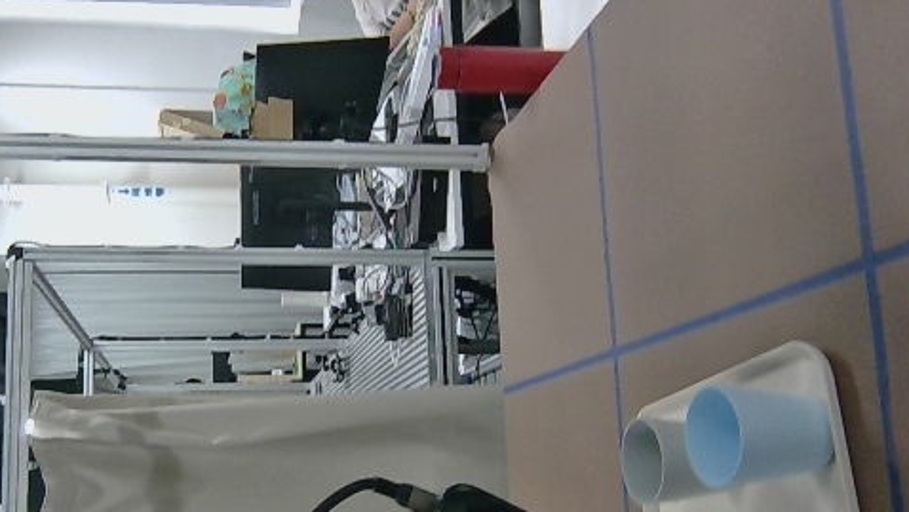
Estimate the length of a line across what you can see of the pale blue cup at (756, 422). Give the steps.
Real size ≈ 6.6 cm
Opposite edges: (752, 389), (765, 477)
Size in the image = sqrt((765 - 752)^2 + (477 - 389)^2) = 89 px
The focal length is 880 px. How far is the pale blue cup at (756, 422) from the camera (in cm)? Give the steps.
Depth = focal length * real size / size in the image = 880 * 6.6 / 89 = 65.3 cm
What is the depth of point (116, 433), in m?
1.863
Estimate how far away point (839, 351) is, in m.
0.648
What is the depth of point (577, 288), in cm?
111.3
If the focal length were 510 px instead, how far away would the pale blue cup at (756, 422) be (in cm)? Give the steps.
Depth = focal length * real size / size in the image = 510 * 6.6 / 89 = 37.8 cm
